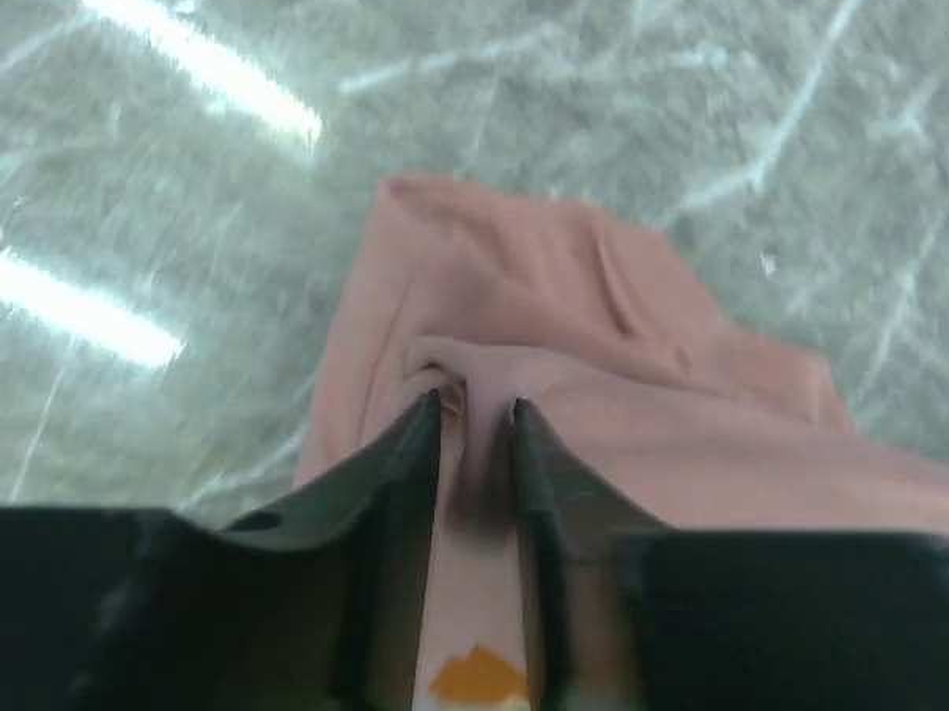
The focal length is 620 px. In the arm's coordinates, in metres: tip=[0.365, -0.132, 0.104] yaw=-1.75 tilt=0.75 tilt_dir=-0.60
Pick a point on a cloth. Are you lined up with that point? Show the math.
Cloth: at (491, 298)
Where the gripper would land if lowered vertically: (442, 376)
Offset right in the picture ≈ 0.025 m
Offset up in the picture ≈ 0.017 m
Picture right, in the arm's axes = (cos(yaw), sin(yaw)) = (cos(-1.75), sin(-1.75)) = (-0.178, -0.984)
Picture up, in the arm's axes = (-sin(yaw), cos(yaw)) = (0.984, -0.178)
Move = offset right × picture right + offset up × picture up = 0.025 × (-0.178, -0.984) + 0.017 × (0.984, -0.178) = (0.012, -0.028) m
Goal = tip + move = (0.365, -0.132) + (0.012, -0.028) = (0.377, -0.160) m
Length of the move = √(0.012² + (-0.028)²) = 0.030 m
Lined up (within 0.02 m)? 0.030 ≥ 0.02, so no
